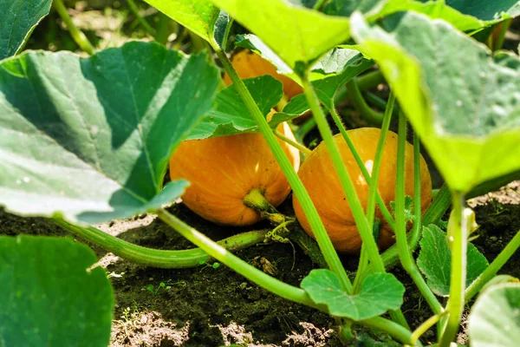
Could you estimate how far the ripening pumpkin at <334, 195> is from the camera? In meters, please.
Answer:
1.622
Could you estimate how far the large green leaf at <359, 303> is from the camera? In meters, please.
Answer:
1.251
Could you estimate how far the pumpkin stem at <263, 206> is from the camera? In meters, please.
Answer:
1.744
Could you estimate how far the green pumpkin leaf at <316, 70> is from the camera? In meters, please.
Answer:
1.523
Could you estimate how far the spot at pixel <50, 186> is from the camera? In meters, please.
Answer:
1.235
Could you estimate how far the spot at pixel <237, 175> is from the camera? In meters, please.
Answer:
1.743
